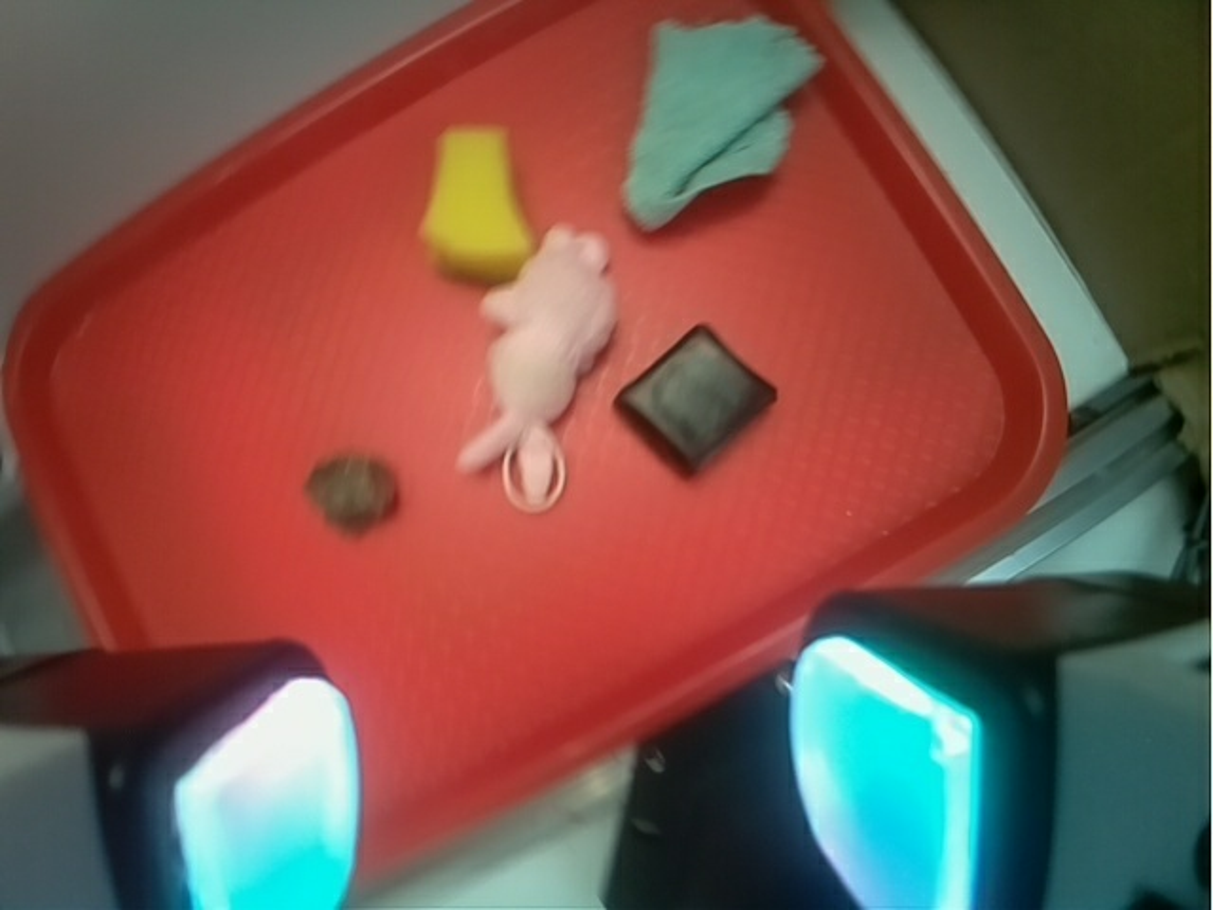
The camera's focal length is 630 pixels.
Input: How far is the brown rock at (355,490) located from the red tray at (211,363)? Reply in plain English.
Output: Going straight from the brown rock to the red tray covers 9.9cm.
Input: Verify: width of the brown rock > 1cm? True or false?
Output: True.
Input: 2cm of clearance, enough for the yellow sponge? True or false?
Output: False.
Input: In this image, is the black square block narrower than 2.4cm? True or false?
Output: False.
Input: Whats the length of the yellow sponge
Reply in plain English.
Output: A ruler laid along the yellow sponge would read about 6.1cm.
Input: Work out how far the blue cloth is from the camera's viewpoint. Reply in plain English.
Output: The camera is separated from the blue cloth by 25.0cm.
